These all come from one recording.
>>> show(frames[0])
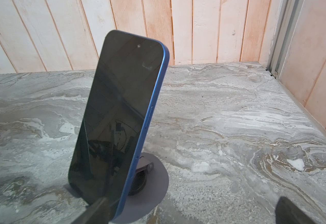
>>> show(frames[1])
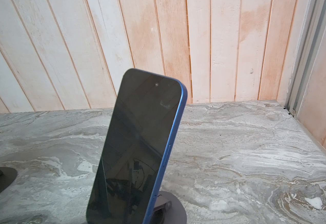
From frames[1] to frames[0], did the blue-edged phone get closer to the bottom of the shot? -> no
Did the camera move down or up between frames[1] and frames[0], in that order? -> down
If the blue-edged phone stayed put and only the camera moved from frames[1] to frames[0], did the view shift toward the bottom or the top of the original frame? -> the bottom
